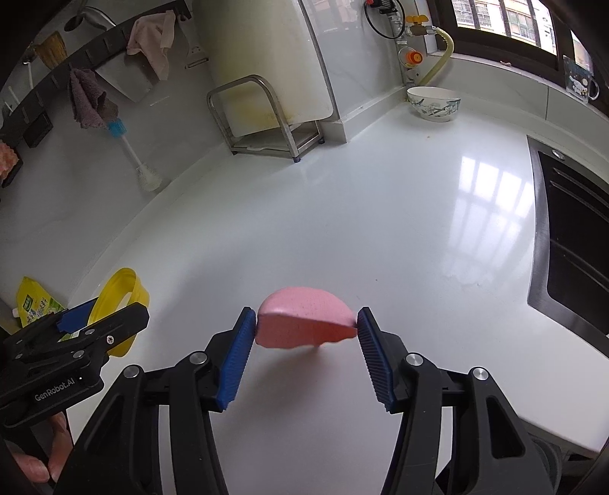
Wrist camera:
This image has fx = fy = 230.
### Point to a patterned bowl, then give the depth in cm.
(434, 100), 30.9 cm

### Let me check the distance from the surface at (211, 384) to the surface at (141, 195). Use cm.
Close to 47.4 cm.

